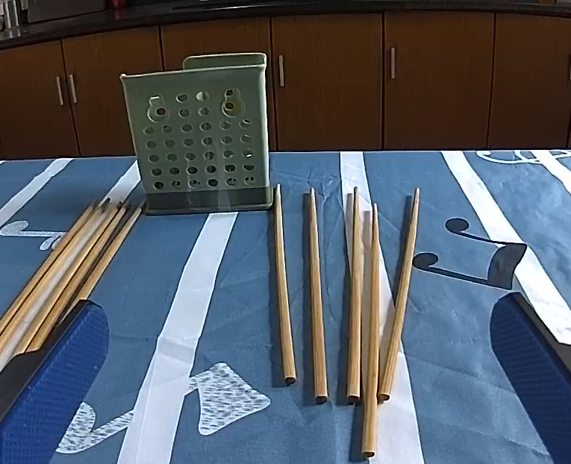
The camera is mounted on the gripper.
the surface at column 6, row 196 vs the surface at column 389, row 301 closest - the surface at column 389, row 301
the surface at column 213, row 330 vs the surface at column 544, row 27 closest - the surface at column 213, row 330
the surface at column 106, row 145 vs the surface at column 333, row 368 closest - the surface at column 333, row 368
